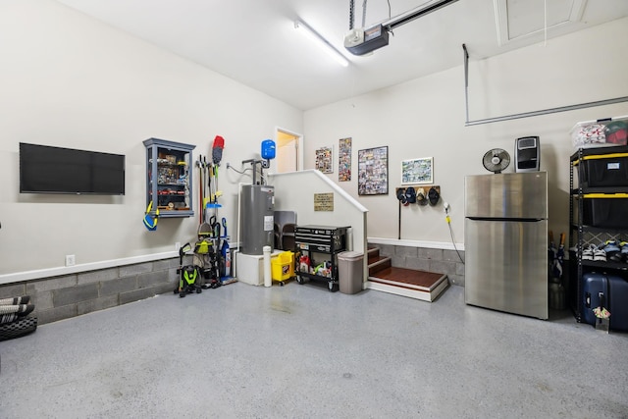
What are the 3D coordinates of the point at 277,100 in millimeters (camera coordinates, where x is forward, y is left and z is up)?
(6090, 856, 2533)

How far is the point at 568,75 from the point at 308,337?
16.4 feet

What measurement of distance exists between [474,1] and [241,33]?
3.00 metres

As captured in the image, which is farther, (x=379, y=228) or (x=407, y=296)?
(x=379, y=228)

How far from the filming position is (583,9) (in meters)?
3.21

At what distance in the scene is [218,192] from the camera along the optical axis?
4566mm

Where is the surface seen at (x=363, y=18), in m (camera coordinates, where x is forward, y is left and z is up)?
(2.91, -0.55, 2.13)

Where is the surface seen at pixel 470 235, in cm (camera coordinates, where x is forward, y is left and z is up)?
(360, -215, -35)

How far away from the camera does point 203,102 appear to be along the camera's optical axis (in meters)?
4.64

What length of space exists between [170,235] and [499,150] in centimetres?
512

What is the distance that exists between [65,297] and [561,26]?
7262 mm

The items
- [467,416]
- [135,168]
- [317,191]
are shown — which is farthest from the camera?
[317,191]

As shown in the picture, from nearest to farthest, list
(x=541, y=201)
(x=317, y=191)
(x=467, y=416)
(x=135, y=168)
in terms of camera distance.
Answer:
(x=467, y=416)
(x=541, y=201)
(x=135, y=168)
(x=317, y=191)

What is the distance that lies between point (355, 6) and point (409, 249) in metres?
3.99

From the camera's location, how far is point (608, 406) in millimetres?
1773

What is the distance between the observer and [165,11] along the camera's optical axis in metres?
3.30

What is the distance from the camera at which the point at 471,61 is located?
442cm

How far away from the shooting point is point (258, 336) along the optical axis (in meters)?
2.75

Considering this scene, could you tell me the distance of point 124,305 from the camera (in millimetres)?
3602

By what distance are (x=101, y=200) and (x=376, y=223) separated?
15.2ft

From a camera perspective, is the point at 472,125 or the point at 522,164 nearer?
the point at 522,164

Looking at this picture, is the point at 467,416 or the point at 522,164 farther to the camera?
the point at 522,164

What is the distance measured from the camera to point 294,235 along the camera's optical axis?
15.9 ft
